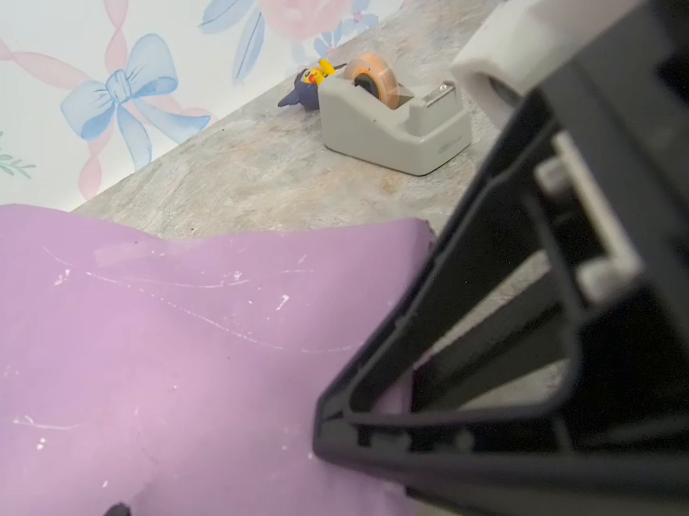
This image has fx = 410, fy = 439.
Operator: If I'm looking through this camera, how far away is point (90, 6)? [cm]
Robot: Estimated at 40.8 centimetres.
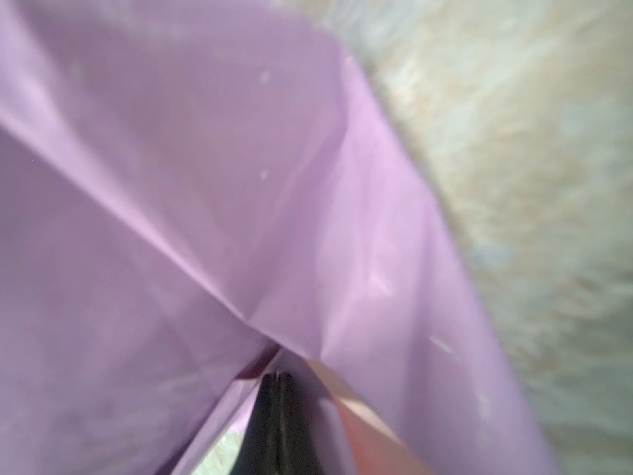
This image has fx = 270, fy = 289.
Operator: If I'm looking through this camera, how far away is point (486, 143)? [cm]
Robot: Estimated at 5.2 centimetres.
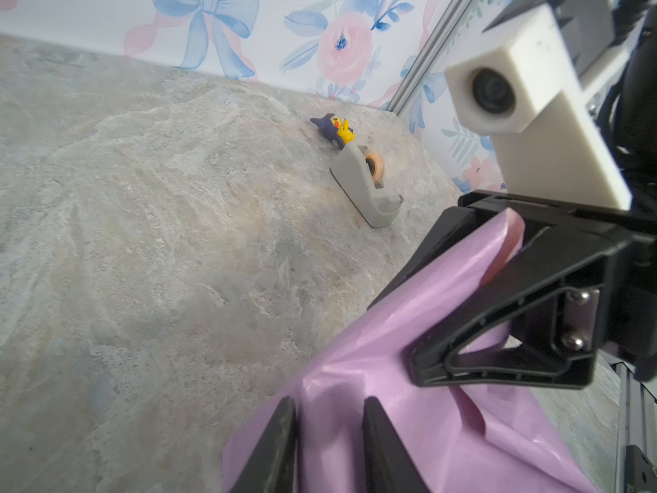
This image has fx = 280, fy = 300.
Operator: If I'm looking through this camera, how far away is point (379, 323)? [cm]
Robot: Estimated at 9.7 centimetres.
